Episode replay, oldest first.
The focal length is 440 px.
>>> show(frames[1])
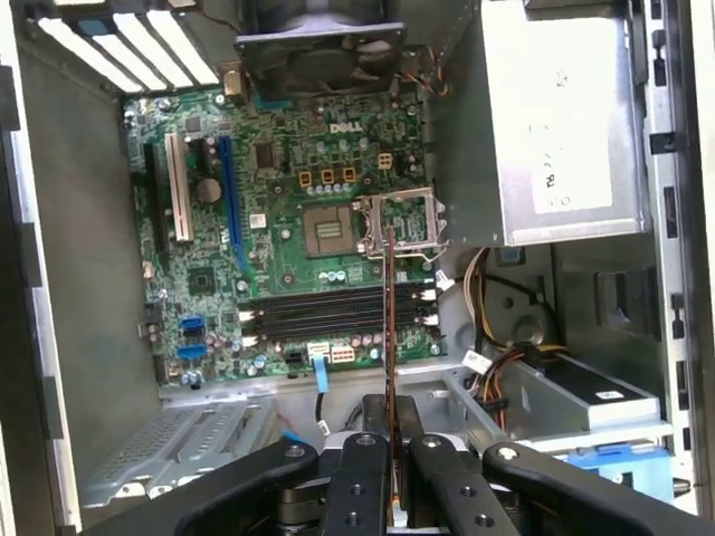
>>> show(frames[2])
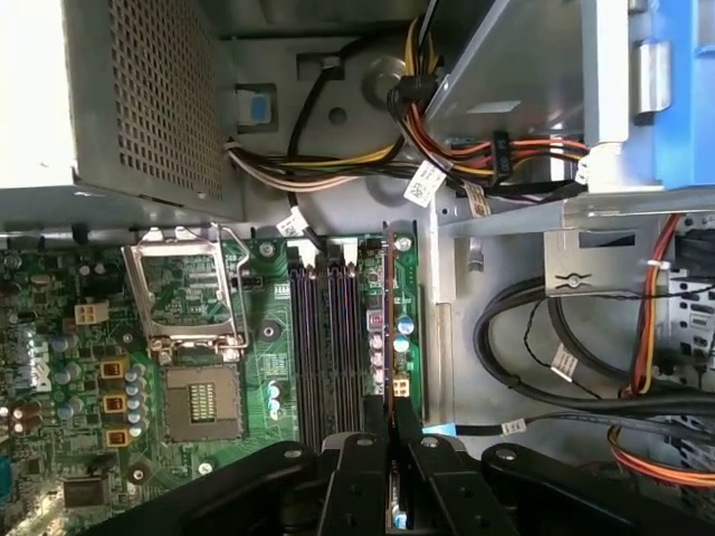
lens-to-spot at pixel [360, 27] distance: 0.23 m
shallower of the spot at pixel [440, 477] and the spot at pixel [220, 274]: The spot at pixel [440, 477]
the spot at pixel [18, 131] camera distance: 0.09 m
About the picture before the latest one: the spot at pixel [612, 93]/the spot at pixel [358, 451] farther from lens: The spot at pixel [612, 93]
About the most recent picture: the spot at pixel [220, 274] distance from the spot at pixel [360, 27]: 0.15 m
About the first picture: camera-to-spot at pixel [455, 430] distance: 0.37 m
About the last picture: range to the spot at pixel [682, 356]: 0.25 m
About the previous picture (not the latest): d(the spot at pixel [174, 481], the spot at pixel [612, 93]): 0.32 m
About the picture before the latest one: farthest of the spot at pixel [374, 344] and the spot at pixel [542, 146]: The spot at pixel [374, 344]
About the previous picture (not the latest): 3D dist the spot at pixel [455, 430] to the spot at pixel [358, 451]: 0.29 m
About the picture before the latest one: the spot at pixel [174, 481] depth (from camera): 0.24 m
